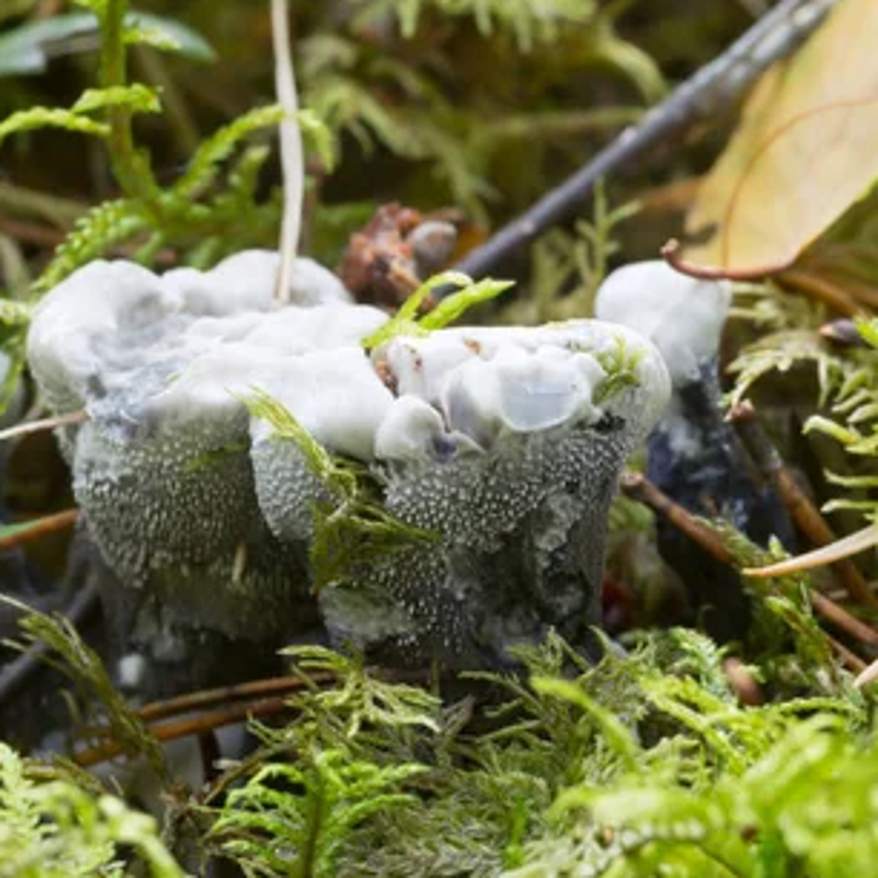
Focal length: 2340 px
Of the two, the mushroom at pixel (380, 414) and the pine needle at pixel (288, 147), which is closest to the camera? the mushroom
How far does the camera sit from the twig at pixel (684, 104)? 23.0 cm
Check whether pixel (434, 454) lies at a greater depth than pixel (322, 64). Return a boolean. false
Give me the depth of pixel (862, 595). 19.3 cm
